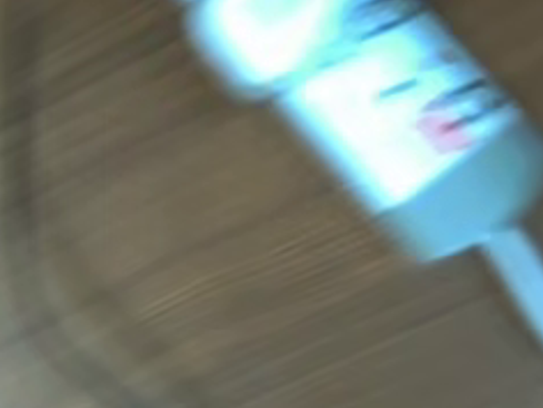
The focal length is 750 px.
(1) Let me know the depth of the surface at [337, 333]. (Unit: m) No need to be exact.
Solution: 0.36
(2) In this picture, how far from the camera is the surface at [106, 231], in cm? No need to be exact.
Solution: 36
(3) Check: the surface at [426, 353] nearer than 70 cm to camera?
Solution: yes
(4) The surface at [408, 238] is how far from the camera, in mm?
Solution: 361
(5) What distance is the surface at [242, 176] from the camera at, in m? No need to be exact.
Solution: 0.37
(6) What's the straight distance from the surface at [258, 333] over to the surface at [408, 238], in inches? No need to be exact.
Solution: 3
